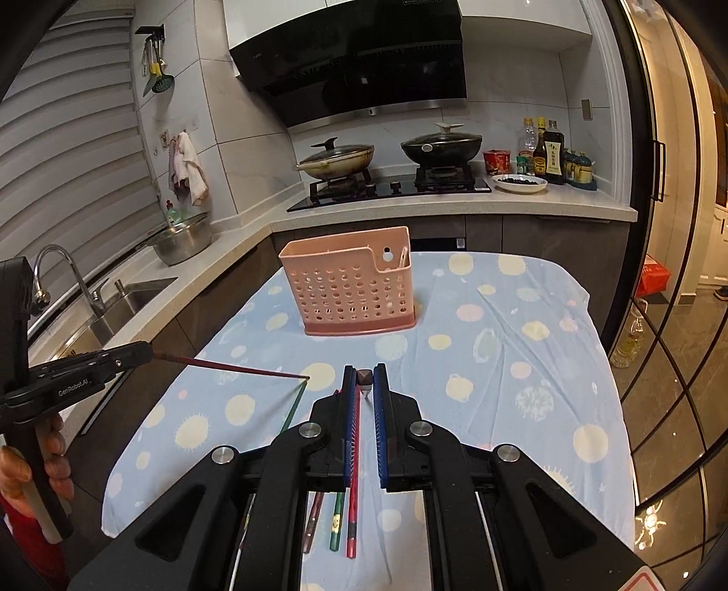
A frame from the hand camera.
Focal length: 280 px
<question>What's the depth of the pink perforated utensil holder in this frame?</question>
<answer>Somewhere near 39.9 centimetres.</answer>
<question>how wide the pink perforated utensil holder is?</question>
<answer>Looks like 17.7 centimetres.</answer>
<question>Work out whether the red chopstick at <355, 520> or the metal bowl at <185, 238> is the more distant one.</question>
<answer>I think the metal bowl.</answer>
<question>Distance between the pink perforated utensil holder at <350, 286> and the metal bowl at <185, 238> please</question>
<answer>My estimate is 73.5 centimetres.</answer>
